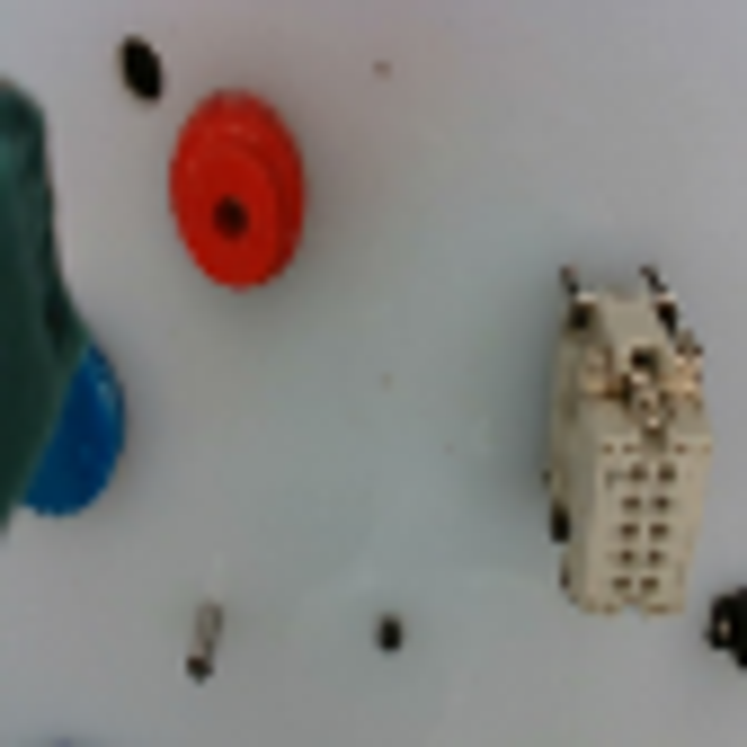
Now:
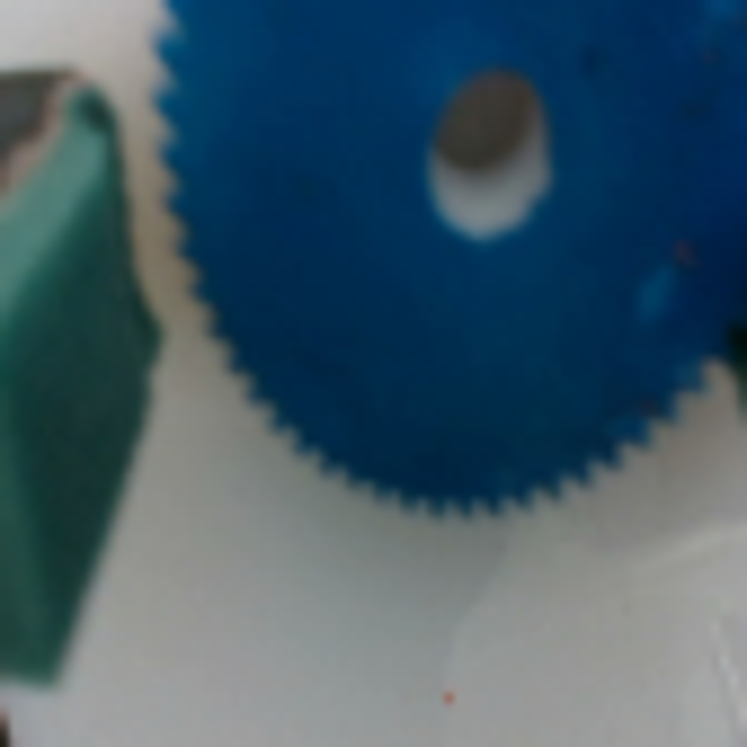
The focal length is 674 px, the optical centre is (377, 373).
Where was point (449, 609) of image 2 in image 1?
out of view
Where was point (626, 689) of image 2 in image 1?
out of view
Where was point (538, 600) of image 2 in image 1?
out of view
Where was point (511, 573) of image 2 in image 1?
out of view
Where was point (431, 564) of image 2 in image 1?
out of view
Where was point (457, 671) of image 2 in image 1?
out of view
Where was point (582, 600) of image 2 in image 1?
out of view
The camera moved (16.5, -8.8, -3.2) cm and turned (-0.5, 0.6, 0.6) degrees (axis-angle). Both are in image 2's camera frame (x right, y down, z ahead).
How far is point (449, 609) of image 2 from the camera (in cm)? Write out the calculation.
Match in image 1: out of view, so can't triangulate
Depth by eye: about 35.0 cm
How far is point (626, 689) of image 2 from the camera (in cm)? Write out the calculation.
Match in image 1: out of view, so can't triangulate
Depth by eye: about 38.3 cm
